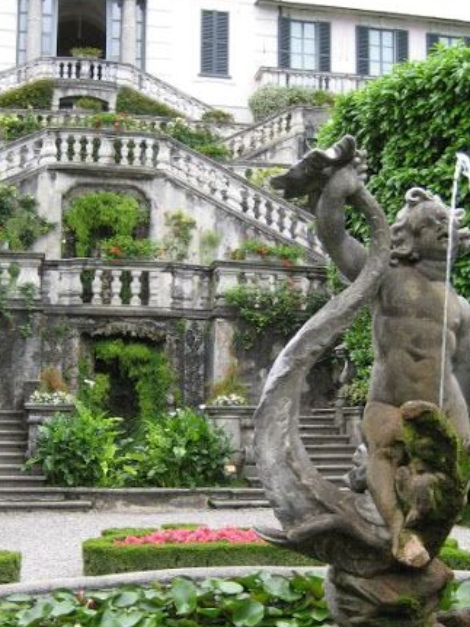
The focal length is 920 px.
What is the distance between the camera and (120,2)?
1105 inches

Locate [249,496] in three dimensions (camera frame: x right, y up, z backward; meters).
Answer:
(0.19, -2.43, -12.14)

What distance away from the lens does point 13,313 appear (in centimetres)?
1507

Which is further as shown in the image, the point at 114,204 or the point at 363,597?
the point at 114,204

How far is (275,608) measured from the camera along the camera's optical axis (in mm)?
5324

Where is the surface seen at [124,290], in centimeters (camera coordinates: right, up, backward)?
(-189, 39, -1580)

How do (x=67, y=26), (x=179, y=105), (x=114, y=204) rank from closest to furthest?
1. (x=114, y=204)
2. (x=179, y=105)
3. (x=67, y=26)

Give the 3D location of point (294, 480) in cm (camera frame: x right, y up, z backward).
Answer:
(23, -66, -360)

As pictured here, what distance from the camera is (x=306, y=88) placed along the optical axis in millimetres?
27144

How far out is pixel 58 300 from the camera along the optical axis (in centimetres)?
1553

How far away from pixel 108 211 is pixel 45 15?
1188cm

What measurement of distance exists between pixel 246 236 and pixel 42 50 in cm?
1253

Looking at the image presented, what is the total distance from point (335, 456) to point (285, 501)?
992 cm

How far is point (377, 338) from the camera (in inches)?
162

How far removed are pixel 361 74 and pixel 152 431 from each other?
1820cm

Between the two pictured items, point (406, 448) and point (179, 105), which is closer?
point (406, 448)

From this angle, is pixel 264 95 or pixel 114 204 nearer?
pixel 114 204

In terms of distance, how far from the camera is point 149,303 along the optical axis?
15.8 metres

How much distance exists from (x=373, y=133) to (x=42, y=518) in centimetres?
635

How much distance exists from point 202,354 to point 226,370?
62cm

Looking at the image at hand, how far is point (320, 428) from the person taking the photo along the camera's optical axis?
14.4 metres

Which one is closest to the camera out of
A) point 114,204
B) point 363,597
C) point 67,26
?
point 363,597

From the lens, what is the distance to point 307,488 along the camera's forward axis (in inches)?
141
